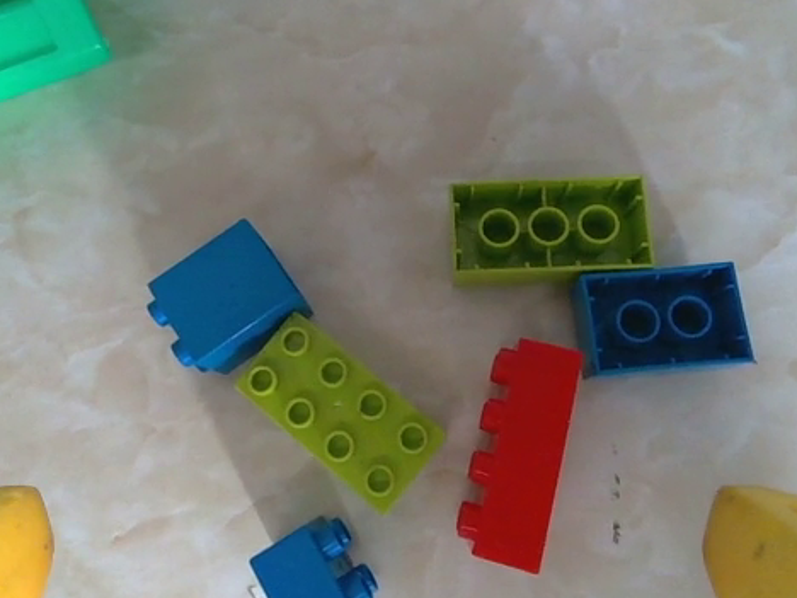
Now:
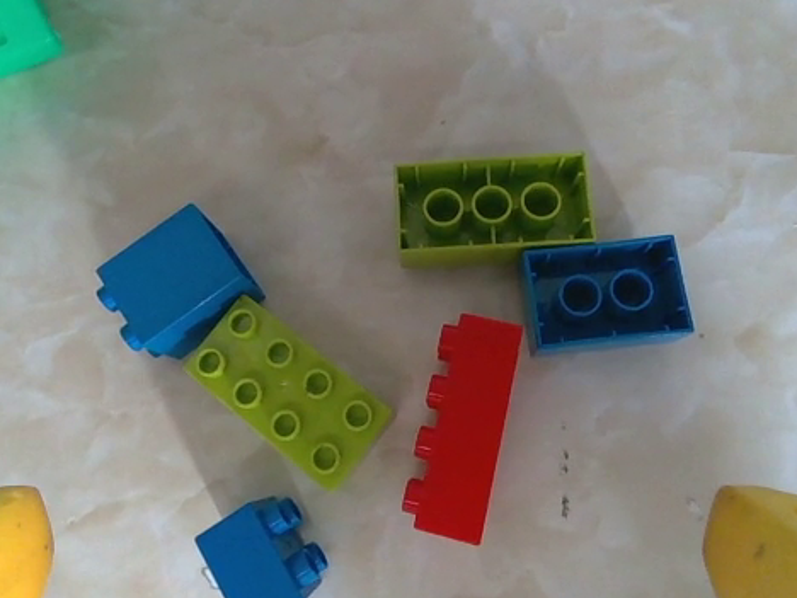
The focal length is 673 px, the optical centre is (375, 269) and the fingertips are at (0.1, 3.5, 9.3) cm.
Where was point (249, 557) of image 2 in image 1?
[304, 580]
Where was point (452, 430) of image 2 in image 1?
[509, 455]
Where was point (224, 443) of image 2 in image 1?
[272, 460]
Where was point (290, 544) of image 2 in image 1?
[340, 565]
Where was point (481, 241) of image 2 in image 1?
[536, 263]
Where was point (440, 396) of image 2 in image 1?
[498, 421]
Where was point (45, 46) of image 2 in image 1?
[93, 53]
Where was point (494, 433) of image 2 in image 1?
[553, 460]
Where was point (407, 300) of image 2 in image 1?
[459, 321]
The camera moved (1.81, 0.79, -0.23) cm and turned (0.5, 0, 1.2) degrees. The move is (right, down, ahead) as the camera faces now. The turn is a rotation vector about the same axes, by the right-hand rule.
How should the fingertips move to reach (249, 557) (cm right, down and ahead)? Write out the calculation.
Match in image 1: (304, 580)
Lens distortion: small
Corrected for the turn = (304, 580) rotated by (-0.5, 0, -1.2) degrees = (310, 589)
Parallax in x = 310 - 249 = 61 px
Pixels from centre = 310 - 375 = -65 px
Depth = (focal length · move right - pixels from centre · move ahead) / parallax = (673 · 1.81 - (-65) · (-0.23)) / 61 = (1218.13 - 14.95) / 61 = 1203.18 / 61 = 19.7 cm
Right of the camera = (x - centre x) · depth / focal length = (249 - 375) · 19.7 / 673 = -3.7 cm
Down from the camera = (y - centre y) · depth / focal length = (557 - 269) · 19.7 / 673 = 8.4 cm
Offset = (right, down, depth) - fingertips = (-3.7, 8.4, 19.7) - (0.1, 3.5, 9.3) = (-3.8, 4.9, 10.4) cm
If I closed now, would that point be between the fingertips? no
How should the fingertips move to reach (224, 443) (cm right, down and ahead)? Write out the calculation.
Match in image 1: (272, 460)
Lens distortion: small
Corrected for the turn = (272, 460) rotated by (-0.5, 0, -1.2) degrees = (276, 468)
Parallax in x = 276 - 224 = 52 px
Pixels from centre = 276 - 375 = -99 px
Depth = (focal length · move right - pixels from centre · move ahead) / parallax = (673 · 1.81 - (-99) · (-0.23)) / 52 = (1218.13 - 22.77) / 52 = 1195.36 / 52 = 23.0 cm
Right of the camera = (x - centre x) · depth / focal length = (224 - 375) · 23.0 / 673 = -5.2 cm
Down from the camera = (y - centre y) · depth / focal length = (443 - 269) · 23.0 / 673 = 5.9 cm
Offset = (right, down, depth) - fingertips = (-5.2, 5.9, 23.0) - (0.1, 3.5, 9.3) = (-5.3, 2.4, 13.7) cm
If I closed now, would that point be between the fingertips? no
